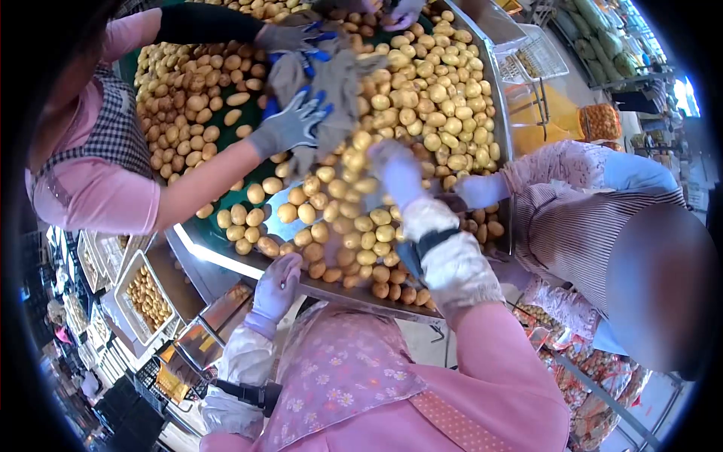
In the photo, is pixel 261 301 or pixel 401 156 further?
pixel 401 156

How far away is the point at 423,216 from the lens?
37.6 cm

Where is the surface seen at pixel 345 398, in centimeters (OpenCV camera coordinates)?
(-2.9, 17.4, 20.9)

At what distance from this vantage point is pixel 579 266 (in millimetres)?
357

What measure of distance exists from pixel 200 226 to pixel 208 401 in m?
0.415

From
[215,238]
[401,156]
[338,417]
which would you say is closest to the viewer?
[338,417]

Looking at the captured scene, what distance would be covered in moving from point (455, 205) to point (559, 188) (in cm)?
36.7

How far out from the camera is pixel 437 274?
0.357 m

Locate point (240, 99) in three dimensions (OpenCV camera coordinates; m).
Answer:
(-0.318, -0.338, 0.415)

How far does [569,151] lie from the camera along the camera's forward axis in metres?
0.327

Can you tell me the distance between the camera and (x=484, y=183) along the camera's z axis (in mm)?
445

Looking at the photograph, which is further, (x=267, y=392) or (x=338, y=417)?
(x=267, y=392)

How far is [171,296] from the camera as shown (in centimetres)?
85.2

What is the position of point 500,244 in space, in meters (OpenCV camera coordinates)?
(0.373, 0.014, 0.598)

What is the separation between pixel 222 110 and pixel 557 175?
82.6 centimetres

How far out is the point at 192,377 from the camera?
62.4cm

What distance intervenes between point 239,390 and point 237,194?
1.388 ft

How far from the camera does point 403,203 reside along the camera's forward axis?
41.2cm

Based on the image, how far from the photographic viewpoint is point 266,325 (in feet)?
1.126

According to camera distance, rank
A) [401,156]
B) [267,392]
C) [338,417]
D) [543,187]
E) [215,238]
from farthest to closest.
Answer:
[543,187]
[215,238]
[401,156]
[267,392]
[338,417]

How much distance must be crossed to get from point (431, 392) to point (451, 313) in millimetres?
148

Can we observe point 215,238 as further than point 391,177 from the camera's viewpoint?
Yes

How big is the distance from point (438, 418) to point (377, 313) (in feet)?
1.252
